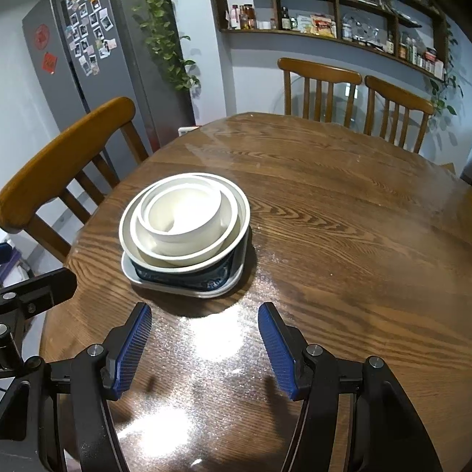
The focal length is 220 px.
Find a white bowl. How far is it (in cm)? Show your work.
Pixel: (142, 259)
Edges: (123, 249), (245, 197)
Apparent size = √((245 − 123)² + (249 − 197)²) = 133 px
True size ≈ 13.8 cm
Depth = focal length × true size / apparent size = 220 × 13.8 / 133 = 22.8 cm
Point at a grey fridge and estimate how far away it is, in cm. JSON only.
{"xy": [79, 74], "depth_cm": 80.5}
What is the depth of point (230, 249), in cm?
19.9
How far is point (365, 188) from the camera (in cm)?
31.8
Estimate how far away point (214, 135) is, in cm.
48.6
